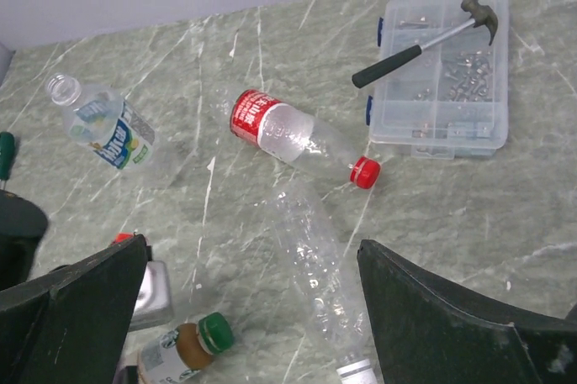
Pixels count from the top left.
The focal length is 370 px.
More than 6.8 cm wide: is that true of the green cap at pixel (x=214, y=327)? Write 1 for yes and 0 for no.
0
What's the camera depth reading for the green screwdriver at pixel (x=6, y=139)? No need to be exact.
62 cm.
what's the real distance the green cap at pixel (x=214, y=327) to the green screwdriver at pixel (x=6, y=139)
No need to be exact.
52 cm.
